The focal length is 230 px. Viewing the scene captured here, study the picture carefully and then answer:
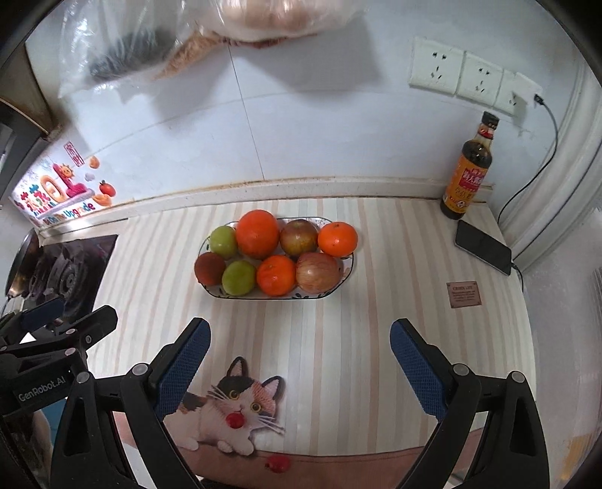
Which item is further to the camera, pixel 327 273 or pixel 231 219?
pixel 231 219

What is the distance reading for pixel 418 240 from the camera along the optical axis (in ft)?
1.341

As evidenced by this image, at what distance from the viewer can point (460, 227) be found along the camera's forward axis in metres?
0.404

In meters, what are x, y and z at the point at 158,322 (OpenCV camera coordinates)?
(-0.267, 0.127, 0.375)

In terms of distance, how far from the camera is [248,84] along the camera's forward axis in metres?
0.281

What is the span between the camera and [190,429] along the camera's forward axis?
0.891ft

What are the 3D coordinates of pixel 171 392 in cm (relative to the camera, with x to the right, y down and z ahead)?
(-4.8, 5.1, 6.7)

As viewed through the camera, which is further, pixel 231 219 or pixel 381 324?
pixel 231 219

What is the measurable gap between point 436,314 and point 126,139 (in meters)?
0.678

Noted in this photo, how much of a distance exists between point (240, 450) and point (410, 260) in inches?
16.92

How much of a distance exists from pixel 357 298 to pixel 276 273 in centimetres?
13.8

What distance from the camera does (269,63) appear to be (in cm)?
25.0

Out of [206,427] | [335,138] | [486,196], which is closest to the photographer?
[206,427]

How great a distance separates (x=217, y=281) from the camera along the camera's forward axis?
0.359m

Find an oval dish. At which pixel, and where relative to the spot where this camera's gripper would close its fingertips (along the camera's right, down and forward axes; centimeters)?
(348, 269), offset (7.8, -1.5, 23.7)

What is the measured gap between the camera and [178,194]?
1.604 ft

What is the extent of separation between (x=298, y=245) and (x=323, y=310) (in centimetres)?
11.0

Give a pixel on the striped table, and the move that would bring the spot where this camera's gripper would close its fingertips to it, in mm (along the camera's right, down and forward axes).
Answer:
[358, 339], offset (89, 90, 204)

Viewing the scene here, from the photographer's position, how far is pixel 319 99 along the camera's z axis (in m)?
0.307
